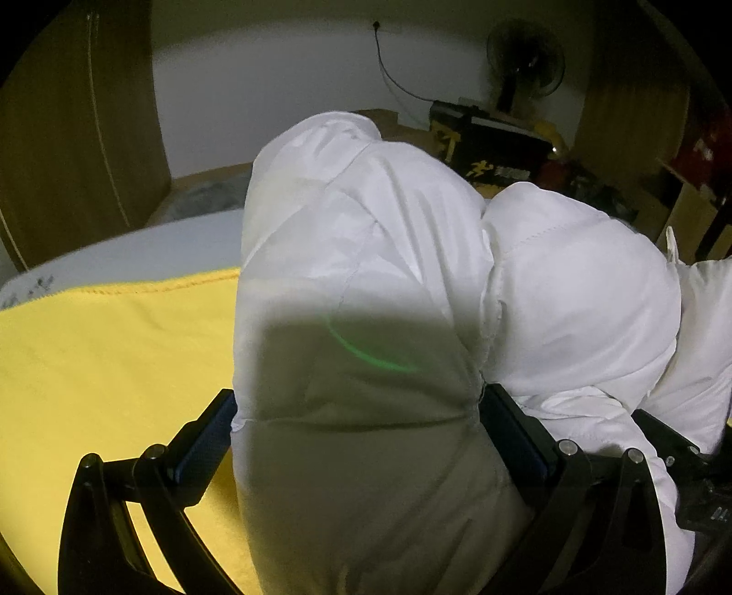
the white wall seen at [275, 92] distance from lens: 101.8 cm
nearer to lens (the bed seen at [137, 247] / the surface at [506, 380]): the surface at [506, 380]
the surface at [401, 82] or the white padded jacket seen at [357, 256] in front: the white padded jacket seen at [357, 256]
estimated depth of the surface at [208, 100]: 95.1 cm
